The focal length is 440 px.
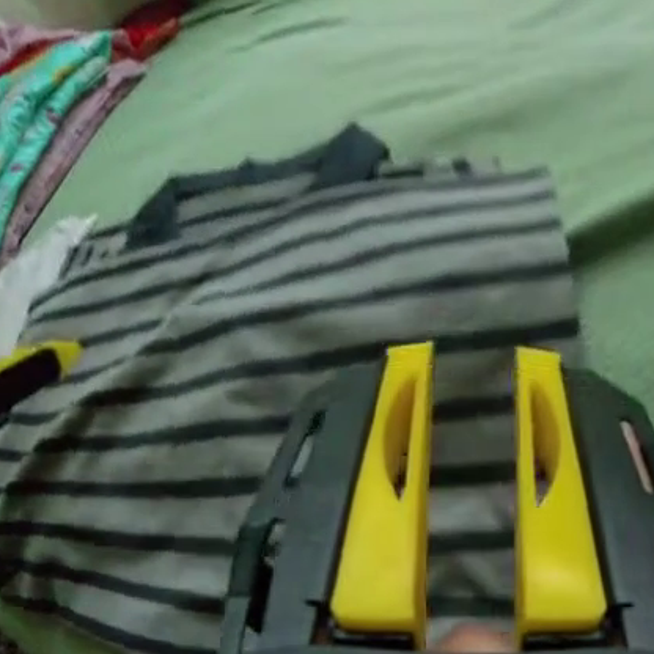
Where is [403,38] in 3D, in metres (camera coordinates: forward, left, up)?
(0.521, -0.074, 0.385)

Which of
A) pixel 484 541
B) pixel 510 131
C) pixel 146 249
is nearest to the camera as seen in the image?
pixel 484 541

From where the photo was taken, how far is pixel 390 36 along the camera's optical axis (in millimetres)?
537

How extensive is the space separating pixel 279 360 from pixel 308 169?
200mm

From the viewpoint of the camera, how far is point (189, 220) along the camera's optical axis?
1.433 feet

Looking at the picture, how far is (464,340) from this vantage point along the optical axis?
0.231 meters

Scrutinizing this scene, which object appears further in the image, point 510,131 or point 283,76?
point 283,76

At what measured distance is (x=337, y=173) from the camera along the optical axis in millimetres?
363

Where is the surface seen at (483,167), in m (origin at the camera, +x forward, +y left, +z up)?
(0.325, -0.118, 0.131)

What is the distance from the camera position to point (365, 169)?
13.72 inches

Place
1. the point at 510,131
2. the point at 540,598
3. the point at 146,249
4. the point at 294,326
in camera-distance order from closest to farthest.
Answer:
the point at 540,598 → the point at 294,326 → the point at 510,131 → the point at 146,249

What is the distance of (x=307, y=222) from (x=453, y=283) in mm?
145

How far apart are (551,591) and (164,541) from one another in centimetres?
29.1

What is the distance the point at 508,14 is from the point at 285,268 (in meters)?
0.487

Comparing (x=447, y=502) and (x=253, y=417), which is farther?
(x=253, y=417)

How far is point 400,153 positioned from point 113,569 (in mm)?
403

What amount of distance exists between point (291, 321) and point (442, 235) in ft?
0.359

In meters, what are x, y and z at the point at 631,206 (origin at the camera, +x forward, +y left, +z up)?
(0.232, -0.189, 0.084)

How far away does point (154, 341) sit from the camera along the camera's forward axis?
345 mm

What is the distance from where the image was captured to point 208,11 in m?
1.030

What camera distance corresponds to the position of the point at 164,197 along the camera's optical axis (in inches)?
18.51

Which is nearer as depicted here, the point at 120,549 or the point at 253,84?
the point at 120,549

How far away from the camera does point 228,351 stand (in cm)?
30.5
